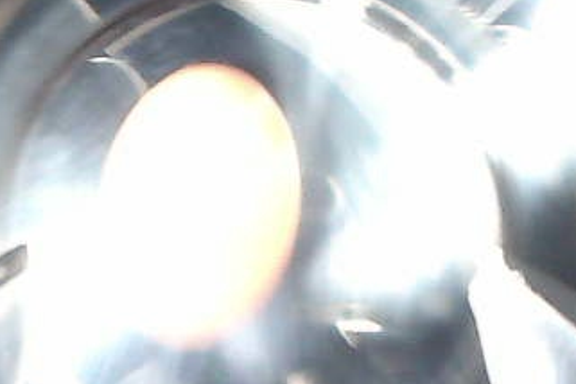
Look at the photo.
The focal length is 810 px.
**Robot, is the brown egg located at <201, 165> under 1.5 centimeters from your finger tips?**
No

